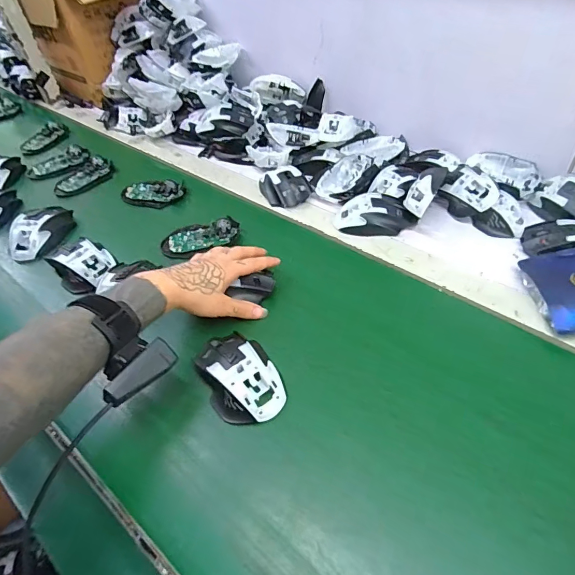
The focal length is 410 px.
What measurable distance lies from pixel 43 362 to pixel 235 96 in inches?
27.94

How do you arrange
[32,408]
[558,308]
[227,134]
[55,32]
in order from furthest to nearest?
1. [55,32]
2. [227,134]
3. [558,308]
4. [32,408]

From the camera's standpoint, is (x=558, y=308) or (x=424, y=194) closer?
(x=558, y=308)

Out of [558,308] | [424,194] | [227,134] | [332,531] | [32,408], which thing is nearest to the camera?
[32,408]

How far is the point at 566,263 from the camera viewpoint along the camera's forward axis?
0.473 meters

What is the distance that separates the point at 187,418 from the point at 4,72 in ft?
3.847

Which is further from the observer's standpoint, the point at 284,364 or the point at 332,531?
the point at 284,364

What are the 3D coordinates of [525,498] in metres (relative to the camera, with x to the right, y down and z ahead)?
(0.207, 0.183, 0.343)

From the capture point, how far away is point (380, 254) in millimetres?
565

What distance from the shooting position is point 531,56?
0.552 metres

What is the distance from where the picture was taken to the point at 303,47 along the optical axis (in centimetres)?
78.5

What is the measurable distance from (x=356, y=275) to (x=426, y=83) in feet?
1.271

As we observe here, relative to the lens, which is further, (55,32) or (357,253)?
(55,32)

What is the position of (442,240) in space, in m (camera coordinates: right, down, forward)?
(0.227, -0.070, 0.576)

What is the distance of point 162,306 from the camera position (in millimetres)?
428

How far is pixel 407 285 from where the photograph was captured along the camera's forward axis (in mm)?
520

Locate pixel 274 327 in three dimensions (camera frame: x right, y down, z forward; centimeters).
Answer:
(-1.5, 4.8, 50.4)

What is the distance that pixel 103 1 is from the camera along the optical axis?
87.8 cm

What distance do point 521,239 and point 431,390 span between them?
28.1 cm

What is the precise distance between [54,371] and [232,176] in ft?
1.675

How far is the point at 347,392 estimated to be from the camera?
1.431 ft

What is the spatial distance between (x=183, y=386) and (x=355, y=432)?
0.633 feet

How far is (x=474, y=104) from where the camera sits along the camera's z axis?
640 millimetres
